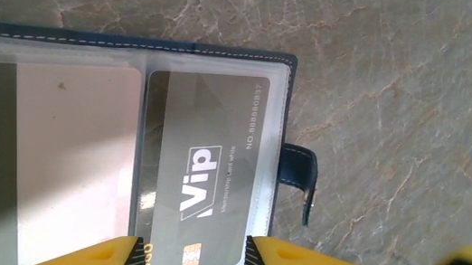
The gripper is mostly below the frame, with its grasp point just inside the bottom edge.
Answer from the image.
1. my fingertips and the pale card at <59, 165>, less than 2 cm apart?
No.
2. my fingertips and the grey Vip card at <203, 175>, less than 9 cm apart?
Yes.
